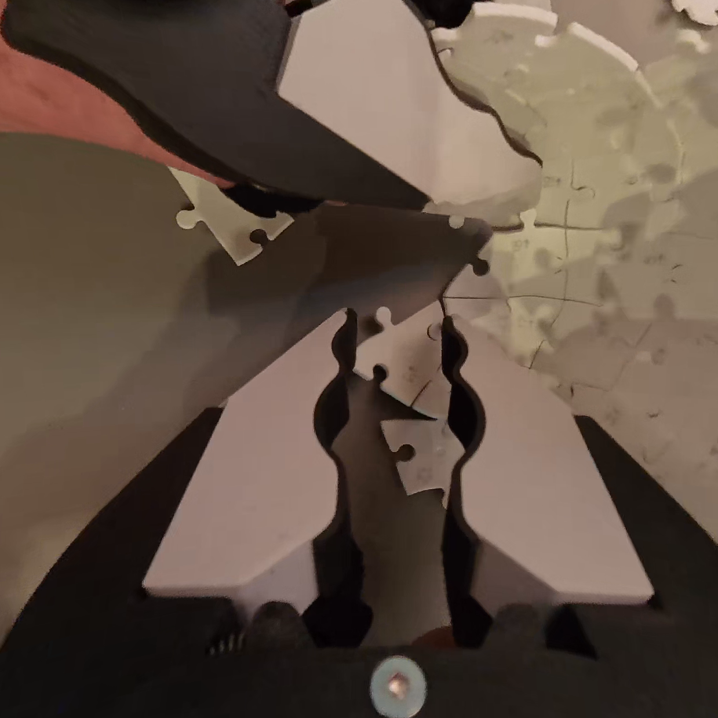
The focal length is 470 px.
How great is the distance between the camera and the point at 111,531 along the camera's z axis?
7.3 centimetres

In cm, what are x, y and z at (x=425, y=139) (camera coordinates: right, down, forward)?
(1.5, -4.6, 9.7)

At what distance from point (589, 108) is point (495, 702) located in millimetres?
122

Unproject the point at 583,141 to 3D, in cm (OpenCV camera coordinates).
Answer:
(6.0, -5.7, 11.9)

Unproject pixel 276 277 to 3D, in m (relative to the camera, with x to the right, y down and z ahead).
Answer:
(-0.025, -0.026, 0.155)

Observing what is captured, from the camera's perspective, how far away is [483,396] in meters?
0.096

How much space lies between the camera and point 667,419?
12.5cm

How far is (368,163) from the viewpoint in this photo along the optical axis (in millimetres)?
91

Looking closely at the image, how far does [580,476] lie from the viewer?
0.077 m

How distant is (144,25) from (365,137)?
0.038m

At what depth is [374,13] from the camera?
0.082 metres

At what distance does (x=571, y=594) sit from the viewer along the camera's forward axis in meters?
0.060

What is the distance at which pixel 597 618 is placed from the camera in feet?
0.187

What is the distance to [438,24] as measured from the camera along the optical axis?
107 mm

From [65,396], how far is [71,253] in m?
0.044
